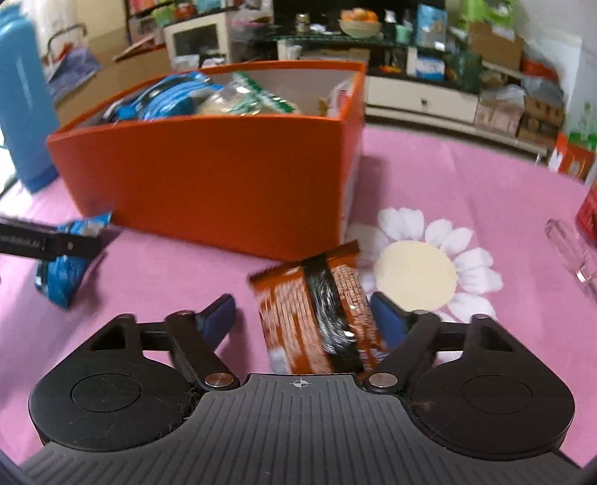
Query: By what amount is the point at (364, 178) deeper than the point at (112, 418)?
Result: 22.7 cm.
Query: Find an orange packet and give the pixel.
Result: (316, 313)
Query: Please tell me the depth of the orange box seen at (209, 179) as seen from the camera.
Result: 14.8 cm.
